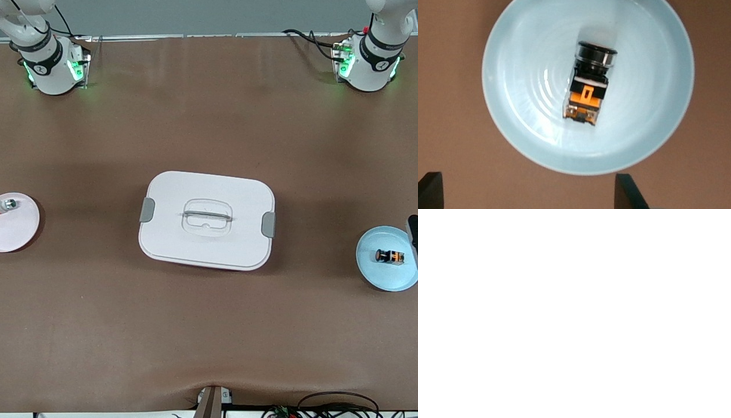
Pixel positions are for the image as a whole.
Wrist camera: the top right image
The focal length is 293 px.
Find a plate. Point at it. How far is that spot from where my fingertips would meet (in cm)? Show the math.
Where the fingertips would meet: at (529, 189), depth ~ 16.4 cm
Plate: at (523, 114), depth ~ 28.2 cm
Forward = object depth - fingertip depth = 28.2 - 16.4 = 11.8 cm
Right of the fingertips ~ -1.3 cm
Down from the fingertips ~ -2.9 cm
Distance = sqrt(forward**2 + right**2 + down**2) = sqrt(11.8**2 + (-1.3)**2 + (-2.9)**2) = 12.2 cm
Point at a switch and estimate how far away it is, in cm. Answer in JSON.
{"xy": [589, 83], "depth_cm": 23.9}
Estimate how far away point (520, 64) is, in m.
0.27
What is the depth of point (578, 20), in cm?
26.0
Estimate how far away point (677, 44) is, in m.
0.25
